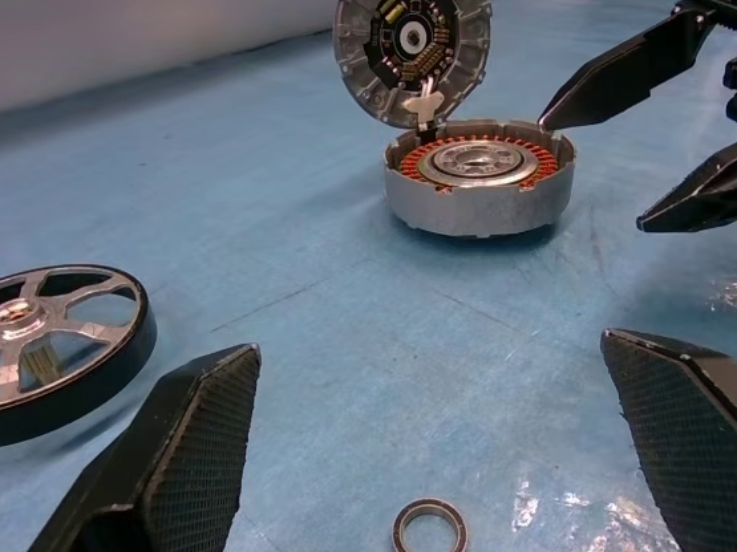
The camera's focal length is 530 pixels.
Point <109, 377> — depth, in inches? 7.1
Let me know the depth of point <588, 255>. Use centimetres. 24.2
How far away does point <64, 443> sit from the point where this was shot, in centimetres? 18.1
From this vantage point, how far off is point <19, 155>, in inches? 15.9
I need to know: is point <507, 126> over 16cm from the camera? yes
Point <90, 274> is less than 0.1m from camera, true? no
